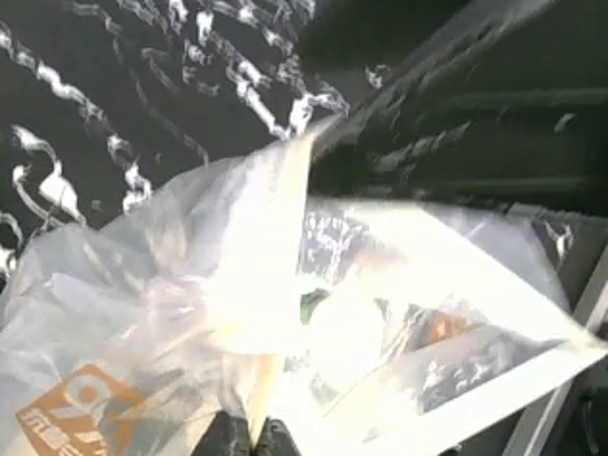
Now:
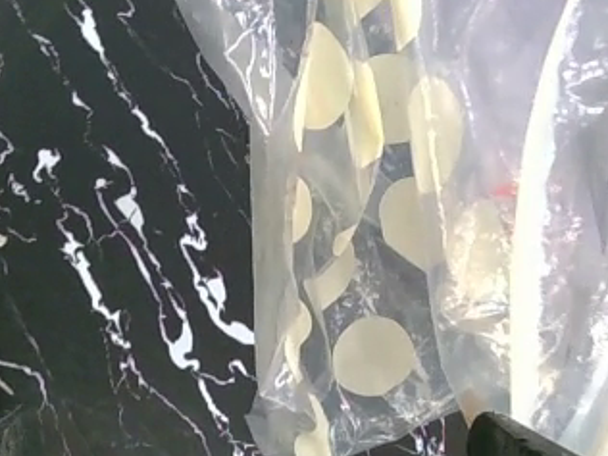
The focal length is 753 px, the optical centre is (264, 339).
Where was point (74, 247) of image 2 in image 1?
[4, 258]
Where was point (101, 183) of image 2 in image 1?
[18, 173]
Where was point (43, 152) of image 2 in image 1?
out of view
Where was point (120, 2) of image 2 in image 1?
out of view
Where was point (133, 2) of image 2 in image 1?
out of view
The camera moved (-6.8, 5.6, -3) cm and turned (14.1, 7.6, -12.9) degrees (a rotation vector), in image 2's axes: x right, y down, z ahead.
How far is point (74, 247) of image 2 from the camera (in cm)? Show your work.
In image 1: (4, 258)
Lens distortion: small
Corrected for the turn = (4, 258) rotated by (-14.1, -7.6, 12.9) degrees = (-106, 373)
Disparity in x = -106 - 74 = -180 px
Pixels from centre = -106 - 264 = -370 px
Depth = (focal length * move right - pixels from centre * move ahead) / disparity = (753 * (-6.8) - (-370) * (-3)) / (-180) = (-5120.4 - 1110) / (-180) = -6230.4 / (-180) = 34.6 cm
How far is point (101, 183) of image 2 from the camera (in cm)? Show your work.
In image 1: (18, 173)
Lens distortion: small
Corrected for the turn = (18, 173) rotated by (-14.1, -7.6, 12.9) degrees = (-63, 293)
Disparity in x = -63 - 101 = -164 px
Pixels from centre = -63 - 264 = -327 px
Depth = (focal length * move right - pixels from centre * move ahead) / disparity = (753 * (-6.8) - (-327) * (-3)) / (-164) = (-5120.4 - 981) / (-164) = -6101.4 / (-164) = 37.2 cm
